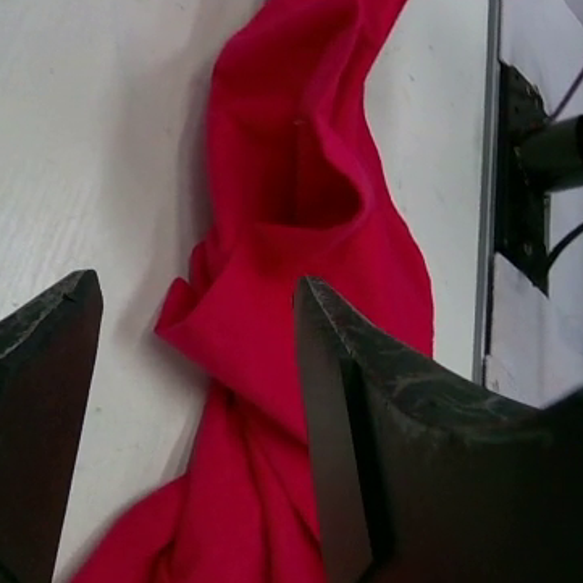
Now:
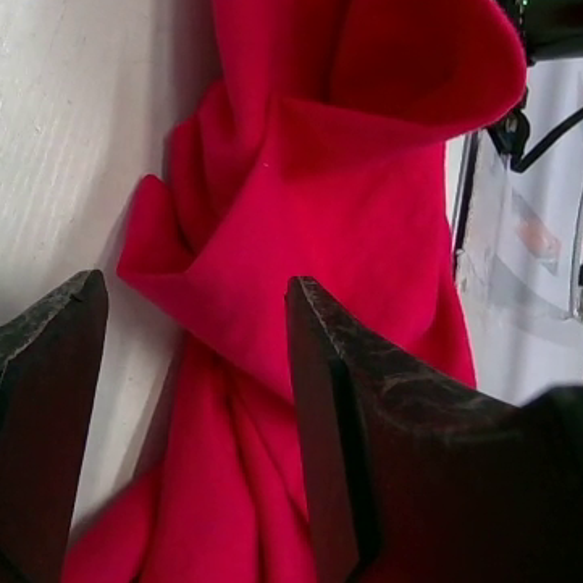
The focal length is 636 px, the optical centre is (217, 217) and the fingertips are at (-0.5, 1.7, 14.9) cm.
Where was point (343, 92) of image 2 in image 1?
[298, 220]
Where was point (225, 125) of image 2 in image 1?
[215, 240]
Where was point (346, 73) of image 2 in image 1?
[298, 207]
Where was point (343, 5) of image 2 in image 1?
[290, 168]
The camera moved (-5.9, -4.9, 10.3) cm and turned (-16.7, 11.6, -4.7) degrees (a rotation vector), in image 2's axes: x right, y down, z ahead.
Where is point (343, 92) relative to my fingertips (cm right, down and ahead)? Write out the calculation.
In image 1: (298, 220)
Lens distortion: small
Without the rotation = (298, 220) rotated by (16.7, -11.6, 4.7) degrees = (176, 31)
Parallax in x = 176 - 343 = -167 px
Pixels from centre = 176 - 217 = -41 px
Depth = (focal length * move right - pixels from centre * move ahead) / parallax = (636 * (-5.9) - (-41) * 10.3) / (-167) = (-3752.4 - (-422.3)) / (-167) = -3330.1 / (-167) = 19.9 cm
Right of the camera = (x - centre x) * depth / focal length = (343 - 217) * 19.9 / 636 = 3.9 cm
Down from the camera = (y - centre y) * depth / focal length = (92 - 217) * 19.9 / 636 = -3.9 cm
Offset = (right, down, depth) - fingertips = (3.9, -3.9, 19.9) - (-0.5, 1.7, 14.9) = (4.4, -5.6, 5.0) cm
Between the fingers? no
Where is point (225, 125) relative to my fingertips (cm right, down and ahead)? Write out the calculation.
In image 1: (215, 240)
Lens distortion: small
Without the rotation = (215, 240) rotated by (16.7, -11.6, 4.7) degrees = (87, 43)
Parallax in x = 87 - 225 = -138 px
Pixels from centre = 87 - 217 = -130 px
Depth = (focal length * move right - pixels from centre * move ahead) / parallax = (636 * (-5.9) - (-130) * 10.3) / (-138) = (-3752.4 - (-1339)) / (-138) = -2413.4 / (-138) = 17.5 cm
Right of the camera = (x - centre x) * depth / focal length = (225 - 217) * 17.5 / 636 = 0.2 cm
Down from the camera = (y - centre y) * depth / focal length = (125 - 217) * 17.5 / 636 = -2.5 cm
Offset = (right, down, depth) - fingertips = (0.2, -2.5, 17.5) - (-0.5, 1.7, 14.9) = (0.7, -4.2, 2.6) cm
Between the fingers? no
